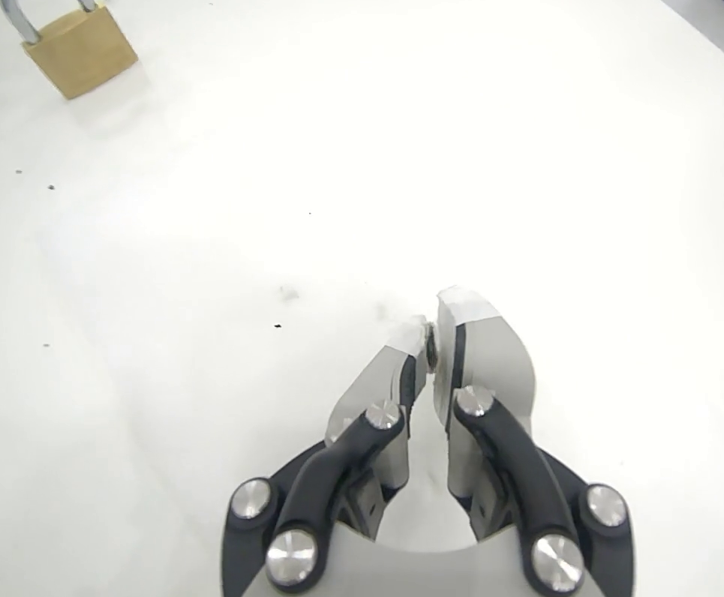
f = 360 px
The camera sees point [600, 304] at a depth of 15.5 centimeters.
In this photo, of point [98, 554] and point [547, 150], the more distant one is point [547, 150].
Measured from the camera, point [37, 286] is 17.2 centimeters away.
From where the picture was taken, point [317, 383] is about 14.9 centimeters away.
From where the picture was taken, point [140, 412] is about 15.0 centimeters away.
